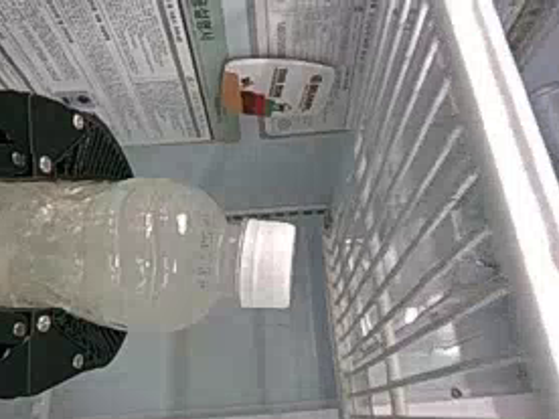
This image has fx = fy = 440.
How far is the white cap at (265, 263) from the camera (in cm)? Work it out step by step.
Actual size ≈ 2.9 cm
Opposite edges: (263, 306), (269, 221)
Apparent size = √((269 − 263)² + (306 − 221)²) = 85 px
Depth = focal length × actual size ÷ apparent size = 440 × 2.9 ÷ 85 = 15.0 cm
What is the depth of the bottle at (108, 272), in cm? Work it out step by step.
Actual size ≈ 4.5 cm
Opposite edges: (101, 322), (121, 182)
Apparent size = √((121 − 101)² + (322 − 182)²) = 141 px
Depth = focal length × actual size ÷ apparent size = 440 × 4.5 ÷ 141 = 14.0 cm
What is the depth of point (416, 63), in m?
0.161
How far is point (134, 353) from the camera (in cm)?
43.3
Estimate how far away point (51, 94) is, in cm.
27.1
